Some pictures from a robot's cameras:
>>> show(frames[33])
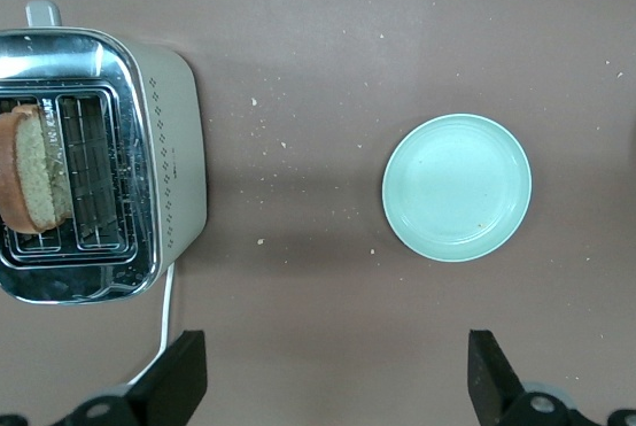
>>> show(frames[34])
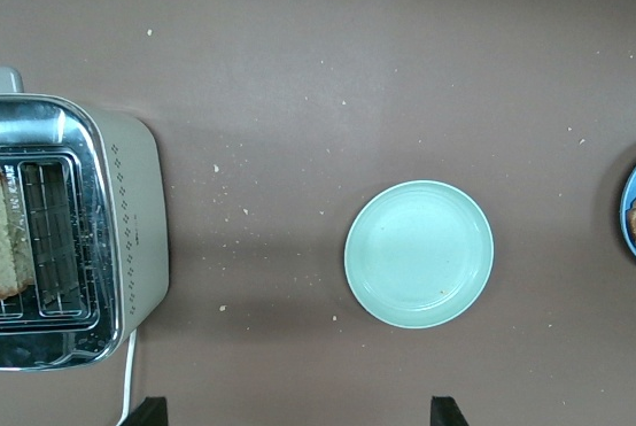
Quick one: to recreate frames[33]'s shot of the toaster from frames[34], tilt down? yes
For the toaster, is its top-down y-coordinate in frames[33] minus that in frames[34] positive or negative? negative
